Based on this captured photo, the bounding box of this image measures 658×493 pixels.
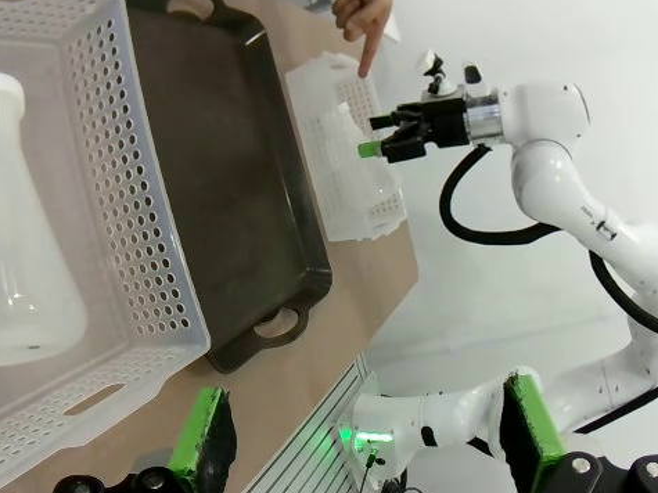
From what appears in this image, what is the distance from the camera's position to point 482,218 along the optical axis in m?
1.885

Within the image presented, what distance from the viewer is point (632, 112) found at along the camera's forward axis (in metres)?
1.478

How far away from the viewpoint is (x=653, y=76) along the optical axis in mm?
1401

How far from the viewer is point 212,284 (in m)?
0.492

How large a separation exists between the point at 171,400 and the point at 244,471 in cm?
12.7

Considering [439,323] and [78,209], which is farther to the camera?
[439,323]

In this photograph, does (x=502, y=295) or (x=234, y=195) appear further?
(x=502, y=295)

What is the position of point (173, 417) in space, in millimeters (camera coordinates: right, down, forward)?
(-137, 150, 410)

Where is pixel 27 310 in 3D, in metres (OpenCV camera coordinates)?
(-0.156, 0.033, 0.226)

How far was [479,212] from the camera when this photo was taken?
6.161ft

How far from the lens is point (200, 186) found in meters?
0.499

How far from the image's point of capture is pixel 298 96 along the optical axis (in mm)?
712

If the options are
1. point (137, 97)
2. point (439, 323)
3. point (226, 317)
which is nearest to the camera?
point (137, 97)

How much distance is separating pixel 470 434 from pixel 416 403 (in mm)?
138

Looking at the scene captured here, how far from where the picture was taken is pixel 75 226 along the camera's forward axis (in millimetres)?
354

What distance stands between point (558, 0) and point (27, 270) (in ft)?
5.616

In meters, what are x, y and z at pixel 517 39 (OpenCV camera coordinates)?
(0.630, -0.700, 1.512)

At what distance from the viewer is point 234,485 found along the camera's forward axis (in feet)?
1.504

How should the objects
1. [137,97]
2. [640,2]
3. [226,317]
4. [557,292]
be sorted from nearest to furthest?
[137,97] → [226,317] → [640,2] → [557,292]

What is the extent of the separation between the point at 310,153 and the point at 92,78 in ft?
1.364

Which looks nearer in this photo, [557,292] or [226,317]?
[226,317]

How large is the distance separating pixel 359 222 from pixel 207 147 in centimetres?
29.1

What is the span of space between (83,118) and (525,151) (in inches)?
21.95
